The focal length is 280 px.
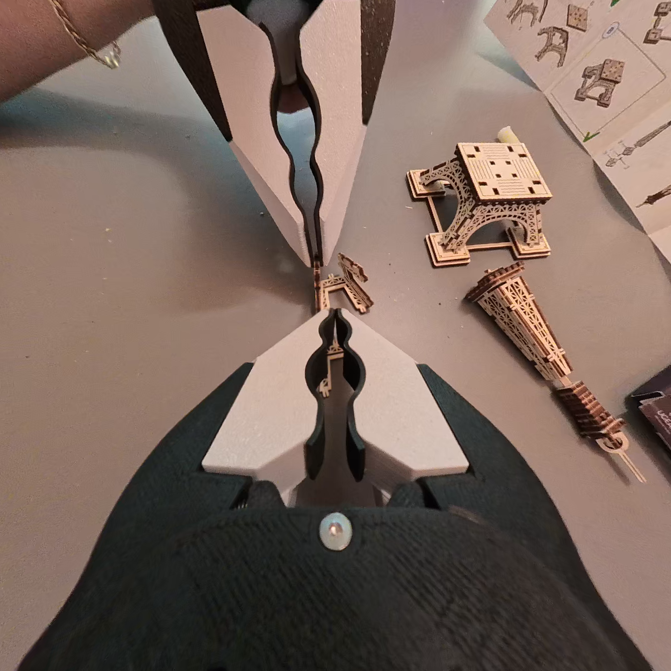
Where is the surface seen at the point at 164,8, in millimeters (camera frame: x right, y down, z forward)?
(-63, -121, 104)

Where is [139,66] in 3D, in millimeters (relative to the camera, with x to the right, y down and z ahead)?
(-172, -236, 248)

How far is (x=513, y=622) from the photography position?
4.0 cm

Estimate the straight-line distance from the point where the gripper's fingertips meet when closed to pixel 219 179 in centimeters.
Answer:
14.2

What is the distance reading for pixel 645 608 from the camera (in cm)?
12.7

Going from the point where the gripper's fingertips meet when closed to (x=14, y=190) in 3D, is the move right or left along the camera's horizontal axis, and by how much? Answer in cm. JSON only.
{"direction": "left", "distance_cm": 22.0}

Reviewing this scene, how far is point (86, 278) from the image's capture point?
0.17m

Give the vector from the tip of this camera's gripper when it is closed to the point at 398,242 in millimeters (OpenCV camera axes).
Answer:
(44, -50, 43)

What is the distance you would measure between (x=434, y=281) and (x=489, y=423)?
127 mm

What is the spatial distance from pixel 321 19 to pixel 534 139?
22.2cm

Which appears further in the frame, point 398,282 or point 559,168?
point 559,168

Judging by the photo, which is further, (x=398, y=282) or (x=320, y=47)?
(x=398, y=282)

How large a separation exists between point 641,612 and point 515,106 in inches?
14.01

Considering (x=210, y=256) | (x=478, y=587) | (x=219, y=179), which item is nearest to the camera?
(x=478, y=587)

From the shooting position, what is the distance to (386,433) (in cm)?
7.2

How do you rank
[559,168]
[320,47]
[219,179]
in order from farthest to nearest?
[559,168] > [219,179] > [320,47]

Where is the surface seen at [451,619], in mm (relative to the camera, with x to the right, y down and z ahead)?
(17, 41, 40)

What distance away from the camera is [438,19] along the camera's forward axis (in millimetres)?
302

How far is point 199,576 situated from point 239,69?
0.528ft

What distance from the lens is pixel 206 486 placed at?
0.197 ft

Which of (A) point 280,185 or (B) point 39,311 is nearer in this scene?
(A) point 280,185

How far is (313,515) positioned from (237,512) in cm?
1.4

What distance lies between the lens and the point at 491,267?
0.626 feet

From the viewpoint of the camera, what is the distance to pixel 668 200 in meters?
0.20

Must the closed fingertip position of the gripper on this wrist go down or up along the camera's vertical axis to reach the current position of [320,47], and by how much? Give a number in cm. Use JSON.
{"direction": "up", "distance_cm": 10.1}

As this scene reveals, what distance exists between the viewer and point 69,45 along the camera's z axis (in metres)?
0.17

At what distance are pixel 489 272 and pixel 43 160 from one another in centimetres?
31.7
